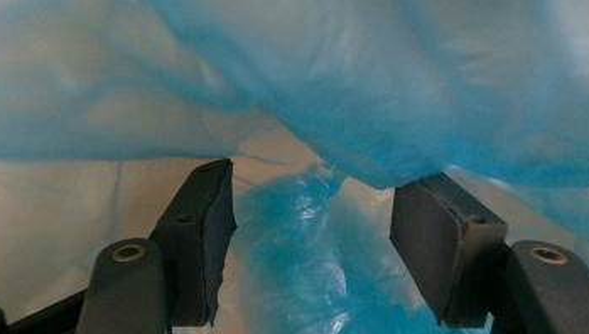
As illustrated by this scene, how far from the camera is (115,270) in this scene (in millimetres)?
65

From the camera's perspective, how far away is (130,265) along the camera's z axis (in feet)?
0.218

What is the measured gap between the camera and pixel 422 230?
91 mm

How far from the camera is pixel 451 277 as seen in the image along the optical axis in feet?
0.260

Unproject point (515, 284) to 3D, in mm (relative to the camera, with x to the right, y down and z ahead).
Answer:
(41, 22, 68)

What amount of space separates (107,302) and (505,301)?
0.243 ft

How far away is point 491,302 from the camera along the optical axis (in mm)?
77

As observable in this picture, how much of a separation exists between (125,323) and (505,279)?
70mm

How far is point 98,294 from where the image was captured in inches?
2.32

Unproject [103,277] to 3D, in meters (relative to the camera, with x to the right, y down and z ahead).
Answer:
(-0.034, 0.020, 0.063)

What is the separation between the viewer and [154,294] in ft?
0.197

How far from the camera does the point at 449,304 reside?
0.262 ft

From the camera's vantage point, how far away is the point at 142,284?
0.204 feet

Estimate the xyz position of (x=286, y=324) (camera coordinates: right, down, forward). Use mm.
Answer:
(-4, 70, 160)
